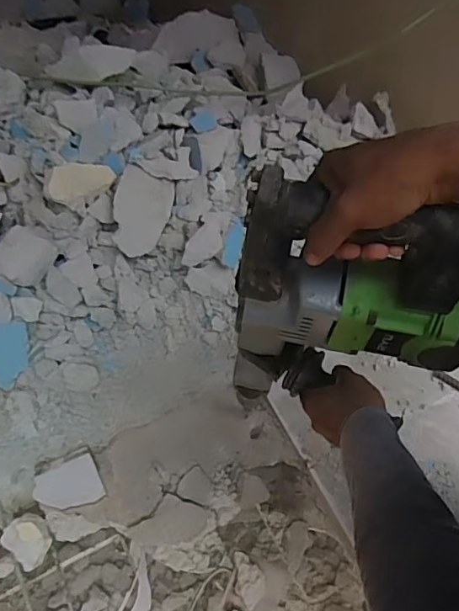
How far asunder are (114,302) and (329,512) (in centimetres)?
53.1

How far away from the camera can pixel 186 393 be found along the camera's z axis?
0.929 metres

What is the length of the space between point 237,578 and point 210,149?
2.690 feet

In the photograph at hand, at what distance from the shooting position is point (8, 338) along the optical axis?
2.967ft

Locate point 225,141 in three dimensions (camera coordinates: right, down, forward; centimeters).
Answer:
(-0.7, -34.5, 111.8)

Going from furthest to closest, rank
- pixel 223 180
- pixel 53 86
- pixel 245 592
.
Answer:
pixel 53 86 > pixel 223 180 > pixel 245 592

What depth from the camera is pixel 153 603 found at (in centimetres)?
115.3

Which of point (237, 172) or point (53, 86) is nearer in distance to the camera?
point (237, 172)

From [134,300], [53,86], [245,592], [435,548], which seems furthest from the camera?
[53,86]

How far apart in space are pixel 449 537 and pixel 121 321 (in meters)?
0.718

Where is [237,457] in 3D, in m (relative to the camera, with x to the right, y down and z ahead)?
(0.015, 0.262, 0.871)

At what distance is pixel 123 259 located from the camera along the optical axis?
3.247 feet

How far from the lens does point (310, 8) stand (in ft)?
4.161

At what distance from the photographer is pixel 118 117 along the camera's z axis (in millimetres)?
1085

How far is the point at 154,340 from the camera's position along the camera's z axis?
97.9 cm

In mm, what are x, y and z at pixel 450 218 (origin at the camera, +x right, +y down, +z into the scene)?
(167, -66, 383)

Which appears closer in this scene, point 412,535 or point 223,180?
point 412,535

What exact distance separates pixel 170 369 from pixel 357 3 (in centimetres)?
96.5

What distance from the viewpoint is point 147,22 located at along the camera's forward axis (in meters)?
2.513

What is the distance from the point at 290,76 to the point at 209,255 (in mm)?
684

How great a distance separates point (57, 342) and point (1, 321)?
95mm

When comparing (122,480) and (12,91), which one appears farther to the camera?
(12,91)

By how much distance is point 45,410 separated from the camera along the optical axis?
89.5 cm
